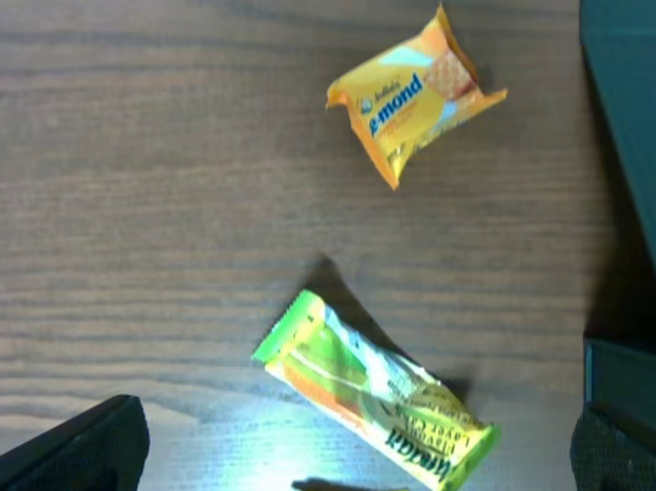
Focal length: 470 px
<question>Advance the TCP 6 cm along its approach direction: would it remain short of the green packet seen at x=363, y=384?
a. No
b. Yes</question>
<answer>b</answer>
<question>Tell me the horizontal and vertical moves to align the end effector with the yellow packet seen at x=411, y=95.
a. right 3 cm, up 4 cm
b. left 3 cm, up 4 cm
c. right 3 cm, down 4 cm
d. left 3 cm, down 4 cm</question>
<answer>a</answer>
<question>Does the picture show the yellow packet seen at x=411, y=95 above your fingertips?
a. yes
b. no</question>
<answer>a</answer>
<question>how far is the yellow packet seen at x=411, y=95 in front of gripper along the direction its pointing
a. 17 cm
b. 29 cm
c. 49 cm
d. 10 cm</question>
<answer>a</answer>
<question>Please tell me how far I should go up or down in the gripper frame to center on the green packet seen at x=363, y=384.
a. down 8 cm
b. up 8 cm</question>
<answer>a</answer>
